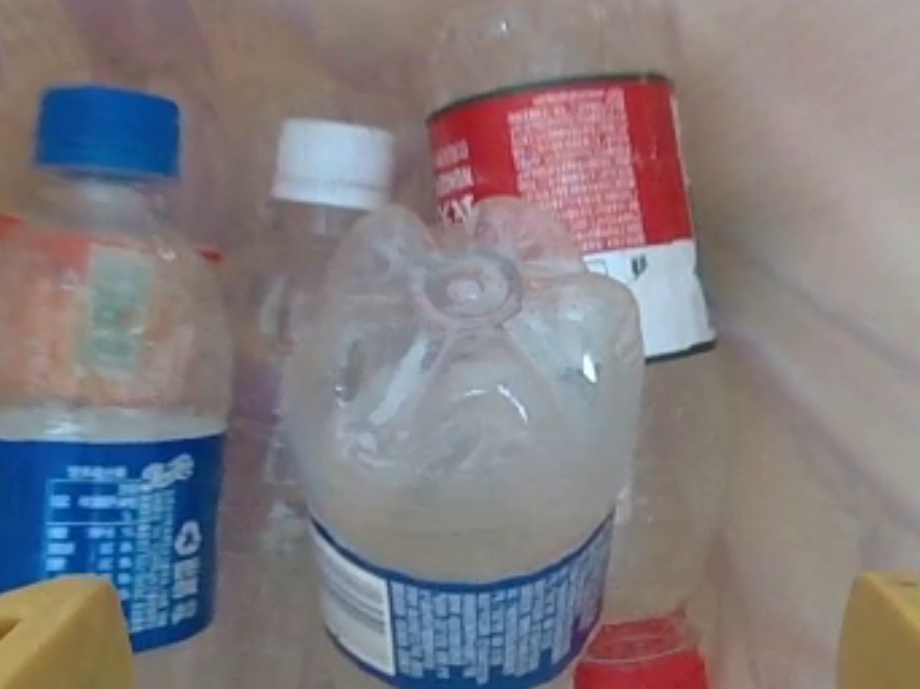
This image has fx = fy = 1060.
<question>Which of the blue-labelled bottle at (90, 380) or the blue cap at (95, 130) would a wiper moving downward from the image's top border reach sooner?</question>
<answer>The blue cap</answer>
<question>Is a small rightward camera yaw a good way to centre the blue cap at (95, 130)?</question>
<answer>No</answer>
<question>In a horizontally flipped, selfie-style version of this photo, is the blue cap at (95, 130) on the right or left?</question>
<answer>Right</answer>
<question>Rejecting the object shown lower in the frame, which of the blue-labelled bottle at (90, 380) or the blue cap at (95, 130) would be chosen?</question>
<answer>The blue cap</answer>
